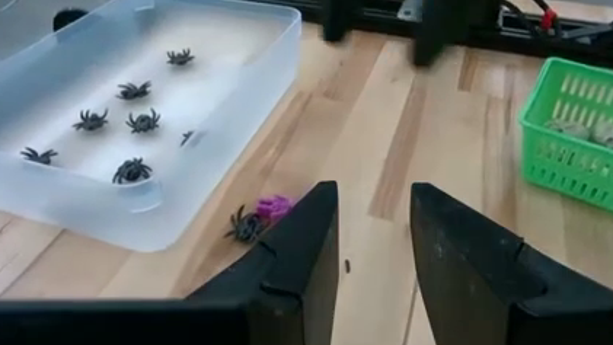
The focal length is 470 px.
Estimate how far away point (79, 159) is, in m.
0.36
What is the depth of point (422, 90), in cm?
45.2
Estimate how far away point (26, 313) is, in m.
0.04
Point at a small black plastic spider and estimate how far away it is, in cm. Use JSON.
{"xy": [133, 169], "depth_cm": 35.0}
